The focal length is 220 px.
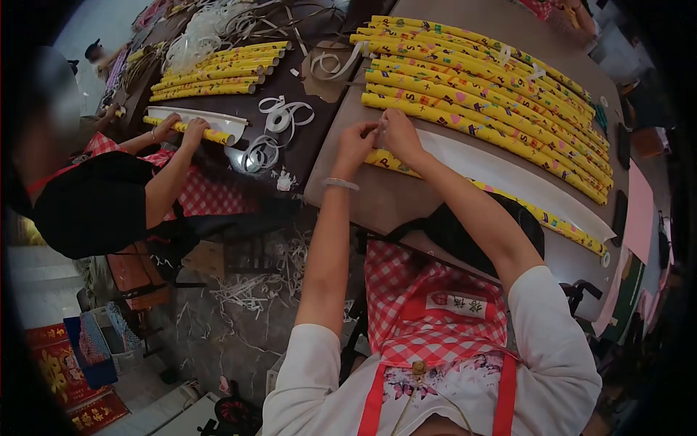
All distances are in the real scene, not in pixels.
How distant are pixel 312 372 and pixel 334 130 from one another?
0.437 m

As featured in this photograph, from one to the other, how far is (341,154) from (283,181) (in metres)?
0.169

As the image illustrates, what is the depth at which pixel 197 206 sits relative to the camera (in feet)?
1.766

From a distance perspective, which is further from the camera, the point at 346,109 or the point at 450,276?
the point at 450,276

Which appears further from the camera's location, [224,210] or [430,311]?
[224,210]

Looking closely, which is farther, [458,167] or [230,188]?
[230,188]

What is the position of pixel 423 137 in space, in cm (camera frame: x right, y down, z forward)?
(15.4, -16.7, 41.8)

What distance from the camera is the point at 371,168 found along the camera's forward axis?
440mm

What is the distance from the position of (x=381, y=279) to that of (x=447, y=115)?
40.2 centimetres

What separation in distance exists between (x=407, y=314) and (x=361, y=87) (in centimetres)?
51.3

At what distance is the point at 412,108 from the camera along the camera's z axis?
0.388 metres

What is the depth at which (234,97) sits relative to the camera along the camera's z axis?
0.517 m

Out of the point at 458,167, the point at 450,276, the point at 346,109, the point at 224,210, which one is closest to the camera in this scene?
the point at 458,167

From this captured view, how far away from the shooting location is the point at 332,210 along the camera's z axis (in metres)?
0.345

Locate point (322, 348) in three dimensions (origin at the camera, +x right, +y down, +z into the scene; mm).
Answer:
(-32, 163, 244)

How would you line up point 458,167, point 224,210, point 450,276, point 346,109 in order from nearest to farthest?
1. point 458,167
2. point 346,109
3. point 450,276
4. point 224,210

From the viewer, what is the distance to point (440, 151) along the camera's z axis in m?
0.407

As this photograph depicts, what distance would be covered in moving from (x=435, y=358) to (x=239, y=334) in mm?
1629

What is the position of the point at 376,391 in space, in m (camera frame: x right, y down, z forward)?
(0.033, 0.202, 0.202)

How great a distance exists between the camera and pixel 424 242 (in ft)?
1.355

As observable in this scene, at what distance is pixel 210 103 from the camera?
0.522 meters

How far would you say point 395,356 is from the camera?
257 mm

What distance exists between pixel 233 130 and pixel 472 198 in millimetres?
557
